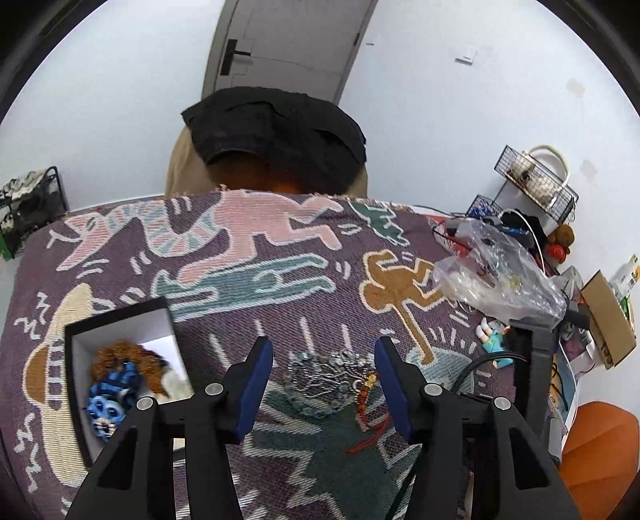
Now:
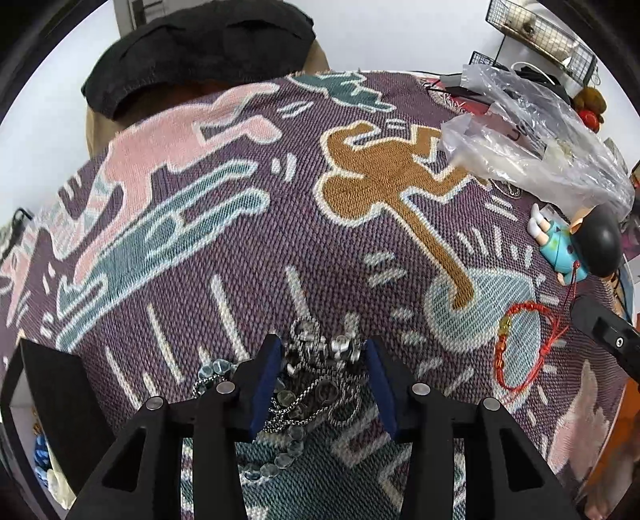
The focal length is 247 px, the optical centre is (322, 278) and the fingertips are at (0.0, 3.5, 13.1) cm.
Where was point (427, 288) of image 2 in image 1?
[408, 351]
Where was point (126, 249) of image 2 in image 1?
[237, 280]
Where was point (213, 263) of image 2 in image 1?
[302, 310]
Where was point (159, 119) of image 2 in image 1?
[263, 197]
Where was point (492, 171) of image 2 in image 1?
[458, 296]
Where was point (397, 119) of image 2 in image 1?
[409, 252]
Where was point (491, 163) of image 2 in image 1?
[458, 291]
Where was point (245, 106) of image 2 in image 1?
[320, 215]
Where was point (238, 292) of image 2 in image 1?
[316, 329]
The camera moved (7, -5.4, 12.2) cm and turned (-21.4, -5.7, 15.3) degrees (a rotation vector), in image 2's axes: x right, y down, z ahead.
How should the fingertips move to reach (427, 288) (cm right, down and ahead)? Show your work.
In image 1: (408, 351)
Lens distortion: too large to triangulate
Estimated depth ≈ 14.3 cm
Right of the camera ≈ 6.5 cm
Down from the camera ≈ 0.6 cm
From the fingertips = (right, down, depth) − fingertips = (6.5, 0.6, 14.3) − (0.0, 3.5, 13.1) = (6.5, -2.9, 1.2) cm
Between the fingers? no
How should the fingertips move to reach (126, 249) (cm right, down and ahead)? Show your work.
In image 1: (237, 280)
Lens distortion: too large to triangulate
Estimated depth ≈ 14.4 cm
Right of the camera ≈ -15.0 cm
Down from the camera ≈ -2.2 cm
From the fingertips = (right, down, depth) − fingertips = (-15.0, -2.2, 14.4) − (0.0, 3.5, 13.1) = (-15.0, -5.7, 1.3) cm
Between the fingers? no
